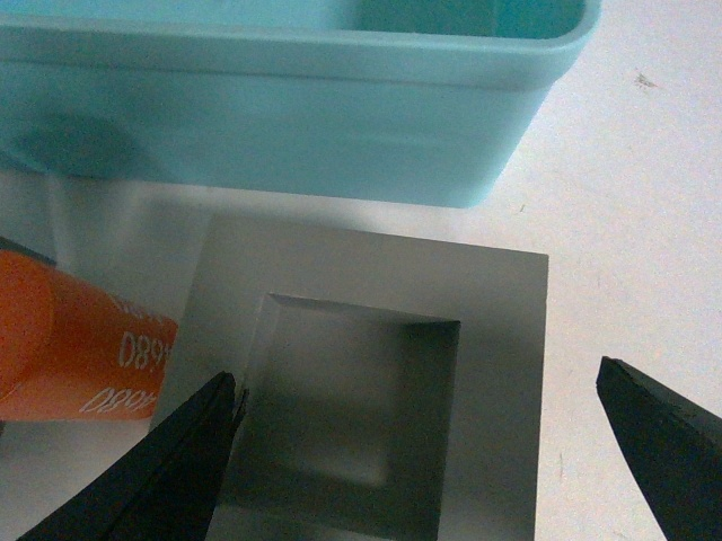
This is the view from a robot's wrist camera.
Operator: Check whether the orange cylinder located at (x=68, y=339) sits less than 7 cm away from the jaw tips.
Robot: No.
